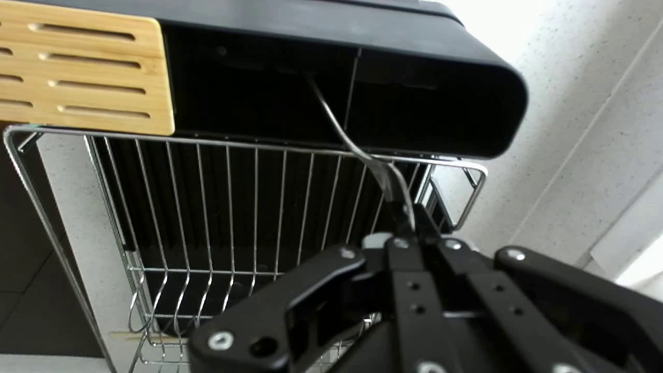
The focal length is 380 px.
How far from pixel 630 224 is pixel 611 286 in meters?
0.363

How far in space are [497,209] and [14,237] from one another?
48.44 inches

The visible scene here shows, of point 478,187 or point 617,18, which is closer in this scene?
point 478,187

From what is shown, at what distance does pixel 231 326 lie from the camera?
88mm

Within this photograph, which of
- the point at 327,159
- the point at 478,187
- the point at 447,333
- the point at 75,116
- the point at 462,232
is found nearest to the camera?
the point at 447,333

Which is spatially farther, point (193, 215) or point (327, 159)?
point (193, 215)

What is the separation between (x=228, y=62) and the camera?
0.917ft

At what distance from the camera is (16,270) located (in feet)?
3.213

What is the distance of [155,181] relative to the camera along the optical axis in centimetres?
36.0

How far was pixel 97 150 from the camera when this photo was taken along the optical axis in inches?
13.16

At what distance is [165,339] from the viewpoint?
0.523 metres

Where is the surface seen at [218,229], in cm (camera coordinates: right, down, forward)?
(-12.2, 4.4, 40.2)

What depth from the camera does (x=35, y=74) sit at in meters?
0.185

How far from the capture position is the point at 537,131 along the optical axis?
0.457 metres

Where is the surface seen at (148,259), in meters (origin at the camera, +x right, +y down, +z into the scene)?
(-0.210, 0.080, 0.429)

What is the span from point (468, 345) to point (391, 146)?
15.5 cm

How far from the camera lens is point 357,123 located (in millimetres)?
244

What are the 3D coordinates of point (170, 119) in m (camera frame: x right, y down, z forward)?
(-0.087, -0.037, 0.203)

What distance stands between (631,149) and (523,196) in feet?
0.463

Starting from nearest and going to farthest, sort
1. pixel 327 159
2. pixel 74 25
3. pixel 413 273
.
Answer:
pixel 413 273
pixel 74 25
pixel 327 159

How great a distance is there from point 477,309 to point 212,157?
298 mm

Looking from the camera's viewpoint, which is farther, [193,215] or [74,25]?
[193,215]

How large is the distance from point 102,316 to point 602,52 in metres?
0.789
